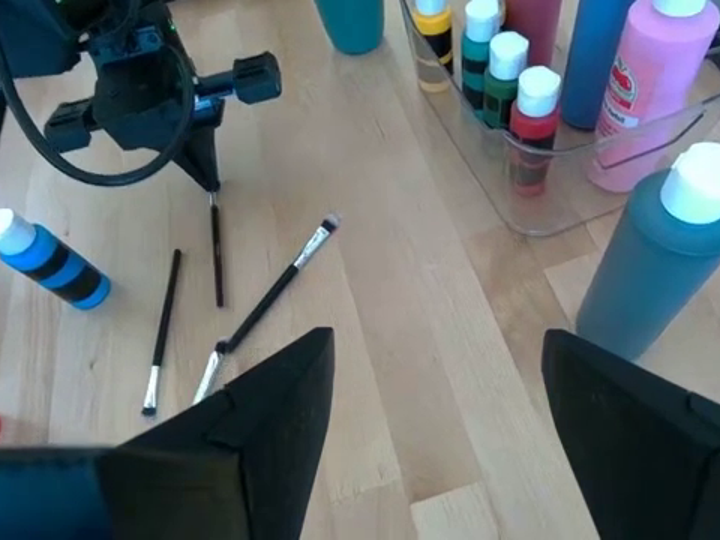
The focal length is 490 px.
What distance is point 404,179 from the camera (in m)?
0.424

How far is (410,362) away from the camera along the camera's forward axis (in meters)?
0.339

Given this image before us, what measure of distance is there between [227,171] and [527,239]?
0.280 metres

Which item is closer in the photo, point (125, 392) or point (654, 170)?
point (654, 170)

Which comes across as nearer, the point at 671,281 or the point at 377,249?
the point at 671,281

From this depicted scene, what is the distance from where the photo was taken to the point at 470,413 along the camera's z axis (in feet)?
1.027

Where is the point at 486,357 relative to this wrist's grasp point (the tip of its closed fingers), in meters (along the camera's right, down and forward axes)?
(0.068, 0.042, 0.221)

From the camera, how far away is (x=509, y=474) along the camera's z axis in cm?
29.0

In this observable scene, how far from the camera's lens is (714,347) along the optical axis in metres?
0.302

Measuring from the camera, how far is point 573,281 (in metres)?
0.345

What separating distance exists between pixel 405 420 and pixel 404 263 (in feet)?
0.397

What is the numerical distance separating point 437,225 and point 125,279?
0.866 ft

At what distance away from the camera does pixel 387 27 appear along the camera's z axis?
1.767ft

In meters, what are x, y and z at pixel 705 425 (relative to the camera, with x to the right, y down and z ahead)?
(0.046, 0.021, 0.061)

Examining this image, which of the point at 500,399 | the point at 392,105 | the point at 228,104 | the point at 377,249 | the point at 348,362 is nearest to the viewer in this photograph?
the point at 500,399

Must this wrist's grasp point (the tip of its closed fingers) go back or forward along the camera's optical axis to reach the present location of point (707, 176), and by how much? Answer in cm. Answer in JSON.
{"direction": "forward", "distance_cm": 7.6}

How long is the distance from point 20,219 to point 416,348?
28.3cm

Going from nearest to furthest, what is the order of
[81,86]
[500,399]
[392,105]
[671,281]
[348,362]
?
[671,281]
[500,399]
[348,362]
[392,105]
[81,86]

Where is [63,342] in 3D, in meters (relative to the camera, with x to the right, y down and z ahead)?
(-0.233, 0.058, 0.403)

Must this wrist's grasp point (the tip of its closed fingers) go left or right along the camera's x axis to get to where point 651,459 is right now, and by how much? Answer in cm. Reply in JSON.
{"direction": "right", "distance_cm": 2.2}

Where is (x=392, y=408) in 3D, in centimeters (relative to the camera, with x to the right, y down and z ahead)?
(2.2, 9.2, 32.5)

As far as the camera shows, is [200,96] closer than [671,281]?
No

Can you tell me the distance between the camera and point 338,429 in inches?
12.80

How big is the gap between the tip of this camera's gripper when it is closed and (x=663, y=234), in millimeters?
151

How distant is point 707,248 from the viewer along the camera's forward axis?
0.644 ft

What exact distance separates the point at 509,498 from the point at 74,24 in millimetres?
374

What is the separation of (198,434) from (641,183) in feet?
0.741
